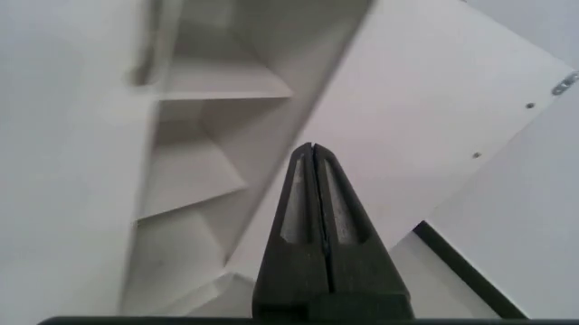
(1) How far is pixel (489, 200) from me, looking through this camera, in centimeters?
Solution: Somewhere near 99.9 cm.
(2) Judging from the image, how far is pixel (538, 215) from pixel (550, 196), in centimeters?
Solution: Roughly 6.9 cm.
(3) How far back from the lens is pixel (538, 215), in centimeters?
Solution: That's 90.9 cm.
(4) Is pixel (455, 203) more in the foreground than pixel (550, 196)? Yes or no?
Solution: No.
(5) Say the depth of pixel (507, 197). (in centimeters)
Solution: The camera is 96.2 cm from pixel (507, 197).
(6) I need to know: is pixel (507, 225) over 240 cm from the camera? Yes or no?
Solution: No.
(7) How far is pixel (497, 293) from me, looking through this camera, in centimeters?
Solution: That's 100.9 cm.
